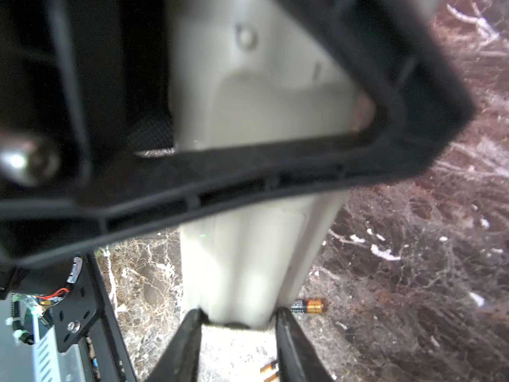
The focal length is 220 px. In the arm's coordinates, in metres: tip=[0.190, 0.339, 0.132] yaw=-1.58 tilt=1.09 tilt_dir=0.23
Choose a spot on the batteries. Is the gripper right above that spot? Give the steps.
Batteries: pixel (307, 305)
Spot straight below the gripper: (234, 320)
Offset right in the image ≈ 0.018 m
Offset up in the image ≈ 0.017 m
Image right, in the arm's axes = (cos(yaw), sin(yaw)) = (cos(-1.58), sin(-1.58)) = (-0.009, -1.000)
Image up, in the arm's axes = (-sin(yaw), cos(yaw)) = (1.000, -0.009)
Move = offset right × image right + offset up × image up = 0.018 × (-0.009, -1.000) + 0.017 × (1.000, -0.009) = (0.017, -0.018) m
Goal = tip + move = (0.190, 0.339) + (0.017, -0.018) = (0.207, 0.321) m
Length of the move = √(0.017² + (-0.018)²) = 0.025 m
Lined up (within 0.02 m)? 0.025 ≥ 0.02, so no
